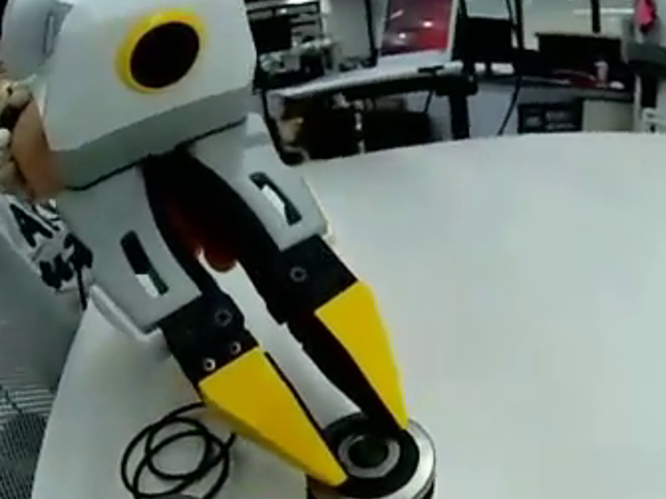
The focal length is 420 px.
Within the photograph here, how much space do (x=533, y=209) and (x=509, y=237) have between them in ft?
0.20

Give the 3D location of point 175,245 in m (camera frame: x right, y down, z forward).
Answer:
(-0.050, -0.002, 0.128)

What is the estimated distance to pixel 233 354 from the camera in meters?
0.11

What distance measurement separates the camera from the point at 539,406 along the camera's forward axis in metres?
0.14

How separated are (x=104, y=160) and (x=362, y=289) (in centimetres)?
9.4

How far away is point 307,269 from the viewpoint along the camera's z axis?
0.13 m

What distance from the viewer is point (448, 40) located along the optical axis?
20.22 inches

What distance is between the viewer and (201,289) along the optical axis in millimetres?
121

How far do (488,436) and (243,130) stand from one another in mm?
146

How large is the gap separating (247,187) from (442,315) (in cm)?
11.8

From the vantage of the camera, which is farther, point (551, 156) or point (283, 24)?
point (283, 24)

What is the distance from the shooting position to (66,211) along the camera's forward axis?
0.12 meters

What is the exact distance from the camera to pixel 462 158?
46.2 centimetres

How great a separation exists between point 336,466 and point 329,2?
4.98 m

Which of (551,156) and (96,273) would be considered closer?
(96,273)

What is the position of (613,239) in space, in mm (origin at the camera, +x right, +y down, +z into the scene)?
(194, -13, 247)

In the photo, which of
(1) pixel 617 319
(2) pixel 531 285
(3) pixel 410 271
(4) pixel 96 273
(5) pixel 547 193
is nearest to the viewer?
(4) pixel 96 273

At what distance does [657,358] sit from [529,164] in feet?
1.04

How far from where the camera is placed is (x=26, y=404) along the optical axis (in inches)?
18.37

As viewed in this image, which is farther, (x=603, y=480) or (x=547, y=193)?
(x=547, y=193)

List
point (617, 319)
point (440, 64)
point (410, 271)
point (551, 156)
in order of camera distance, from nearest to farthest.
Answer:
point (617, 319) → point (410, 271) → point (551, 156) → point (440, 64)

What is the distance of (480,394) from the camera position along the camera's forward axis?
0.503 feet

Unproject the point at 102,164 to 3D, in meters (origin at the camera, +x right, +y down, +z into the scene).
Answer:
(-0.074, -0.029, 0.118)
